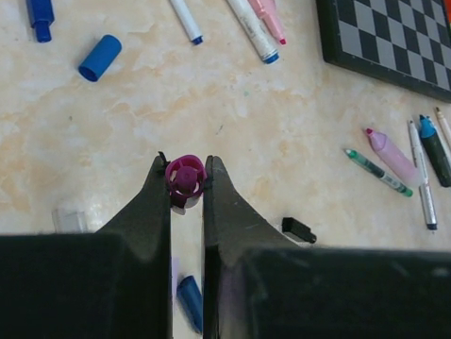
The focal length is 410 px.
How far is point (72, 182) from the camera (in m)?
0.245
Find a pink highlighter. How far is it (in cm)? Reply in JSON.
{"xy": [383, 145], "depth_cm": 44.0}
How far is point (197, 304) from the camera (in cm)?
26.3
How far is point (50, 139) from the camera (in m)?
0.243
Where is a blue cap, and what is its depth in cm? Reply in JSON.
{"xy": [94, 65], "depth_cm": 25.7}
